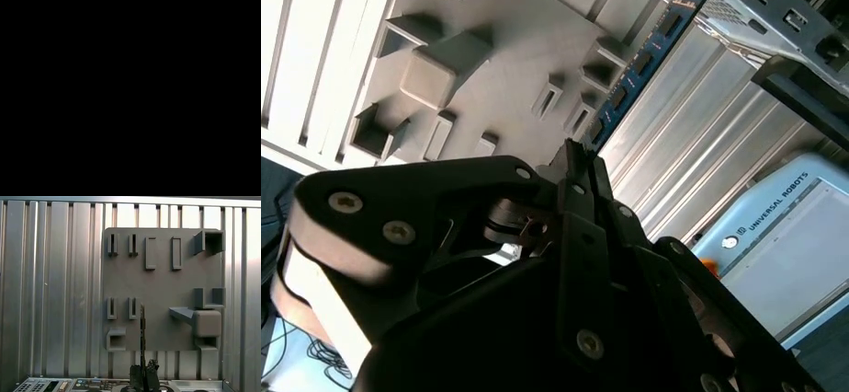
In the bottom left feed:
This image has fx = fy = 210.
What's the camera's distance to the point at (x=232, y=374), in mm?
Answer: approx. 379 millimetres
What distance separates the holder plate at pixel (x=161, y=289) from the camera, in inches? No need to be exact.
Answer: approx. 15 inches
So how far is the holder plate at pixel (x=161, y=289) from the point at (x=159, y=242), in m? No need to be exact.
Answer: approx. 0.08 metres
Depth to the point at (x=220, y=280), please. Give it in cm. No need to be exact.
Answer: approx. 37 centimetres
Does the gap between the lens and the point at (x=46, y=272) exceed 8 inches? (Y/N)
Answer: Y
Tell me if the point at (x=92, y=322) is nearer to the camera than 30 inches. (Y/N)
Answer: Y
